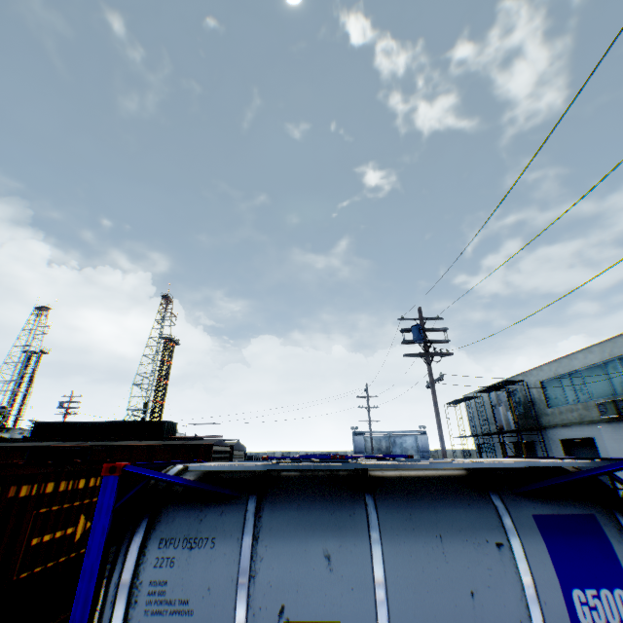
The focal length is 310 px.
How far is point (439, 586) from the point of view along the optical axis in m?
3.43

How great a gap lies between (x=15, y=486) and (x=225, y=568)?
172 inches

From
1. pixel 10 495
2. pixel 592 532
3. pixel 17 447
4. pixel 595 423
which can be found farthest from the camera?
pixel 595 423

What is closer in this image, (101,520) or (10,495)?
(101,520)

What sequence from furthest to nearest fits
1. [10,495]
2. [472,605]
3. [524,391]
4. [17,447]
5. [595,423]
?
[524,391]
[595,423]
[17,447]
[10,495]
[472,605]

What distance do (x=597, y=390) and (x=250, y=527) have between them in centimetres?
2844

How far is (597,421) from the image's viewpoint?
874 inches

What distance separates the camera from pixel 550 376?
87.1 ft

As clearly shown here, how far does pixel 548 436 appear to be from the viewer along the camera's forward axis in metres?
27.1

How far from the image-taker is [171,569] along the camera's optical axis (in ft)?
11.6

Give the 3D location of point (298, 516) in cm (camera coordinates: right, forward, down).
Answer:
(-16, 388, 255)

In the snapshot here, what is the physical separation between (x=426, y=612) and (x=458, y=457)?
172 ft

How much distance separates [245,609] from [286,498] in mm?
1116

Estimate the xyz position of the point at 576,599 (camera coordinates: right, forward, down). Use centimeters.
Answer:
(286, 336, 311)

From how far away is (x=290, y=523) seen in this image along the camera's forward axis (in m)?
3.83

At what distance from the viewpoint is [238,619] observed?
333 cm

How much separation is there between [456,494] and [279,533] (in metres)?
2.32

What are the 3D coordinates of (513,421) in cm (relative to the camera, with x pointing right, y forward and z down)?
(1767, 2725, 967)

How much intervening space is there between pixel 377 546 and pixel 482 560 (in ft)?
3.89

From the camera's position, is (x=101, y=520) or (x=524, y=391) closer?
(x=101, y=520)

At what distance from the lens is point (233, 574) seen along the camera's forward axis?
3516 millimetres

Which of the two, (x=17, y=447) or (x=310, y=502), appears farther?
(x=17, y=447)

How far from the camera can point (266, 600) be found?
3.40m
